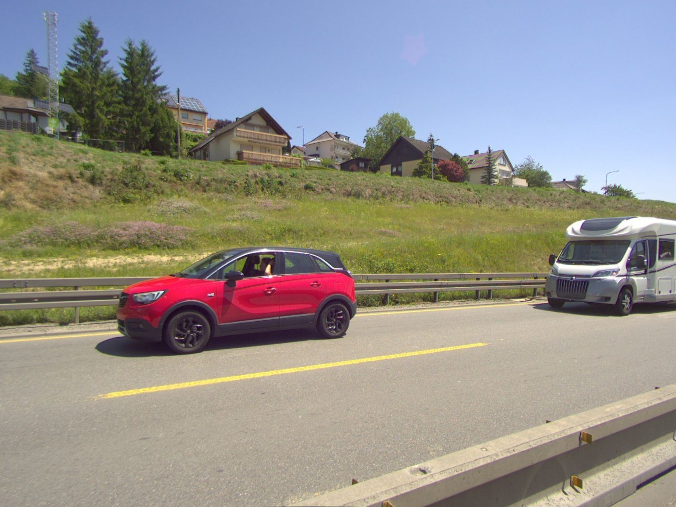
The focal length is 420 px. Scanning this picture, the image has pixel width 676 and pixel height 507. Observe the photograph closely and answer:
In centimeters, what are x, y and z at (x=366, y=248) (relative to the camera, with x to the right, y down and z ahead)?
(120, -21, 1818)

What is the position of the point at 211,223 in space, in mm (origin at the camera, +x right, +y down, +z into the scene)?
(-6777, -1535, 21937)

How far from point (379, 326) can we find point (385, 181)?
1552 inches

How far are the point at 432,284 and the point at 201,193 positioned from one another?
84.8 feet

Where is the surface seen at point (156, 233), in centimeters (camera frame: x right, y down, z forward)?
(-830, -91, 1855)

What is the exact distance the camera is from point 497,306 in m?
12.3

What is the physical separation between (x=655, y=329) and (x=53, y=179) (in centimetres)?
3069

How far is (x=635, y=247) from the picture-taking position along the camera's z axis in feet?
41.1

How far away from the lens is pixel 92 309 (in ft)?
27.7

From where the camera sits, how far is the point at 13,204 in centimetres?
2279

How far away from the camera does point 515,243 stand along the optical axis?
25246 millimetres

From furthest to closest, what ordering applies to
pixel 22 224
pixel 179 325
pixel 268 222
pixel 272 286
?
pixel 268 222 → pixel 22 224 → pixel 272 286 → pixel 179 325

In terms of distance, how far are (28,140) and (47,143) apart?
1.15 m

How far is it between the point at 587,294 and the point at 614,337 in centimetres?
487

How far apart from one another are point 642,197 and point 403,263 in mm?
76343

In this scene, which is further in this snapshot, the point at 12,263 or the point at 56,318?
the point at 12,263

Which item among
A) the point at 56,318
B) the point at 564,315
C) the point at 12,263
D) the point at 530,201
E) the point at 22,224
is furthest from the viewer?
the point at 530,201

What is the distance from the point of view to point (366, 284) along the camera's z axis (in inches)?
311

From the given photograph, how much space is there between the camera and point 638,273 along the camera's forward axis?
495 inches

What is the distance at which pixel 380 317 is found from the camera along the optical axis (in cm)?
950

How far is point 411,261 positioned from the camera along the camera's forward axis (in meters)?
18.5

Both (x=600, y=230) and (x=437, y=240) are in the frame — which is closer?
(x=600, y=230)

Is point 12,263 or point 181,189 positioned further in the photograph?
point 181,189
